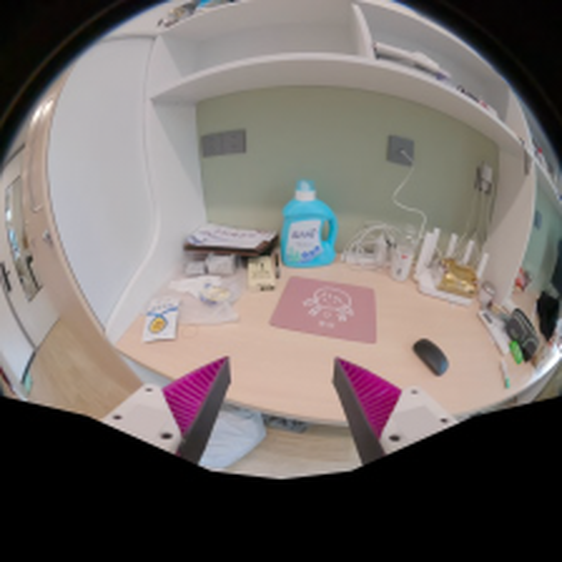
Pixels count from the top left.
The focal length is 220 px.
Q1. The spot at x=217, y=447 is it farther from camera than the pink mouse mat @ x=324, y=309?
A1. Yes

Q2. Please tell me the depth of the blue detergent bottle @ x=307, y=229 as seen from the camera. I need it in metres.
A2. 0.642 m

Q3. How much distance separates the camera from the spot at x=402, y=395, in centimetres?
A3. 8.9 cm

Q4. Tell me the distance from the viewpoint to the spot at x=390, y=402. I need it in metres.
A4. 0.088 m

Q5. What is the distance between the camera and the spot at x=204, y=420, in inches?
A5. 3.5 in

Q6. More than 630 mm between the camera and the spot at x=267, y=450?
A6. Yes

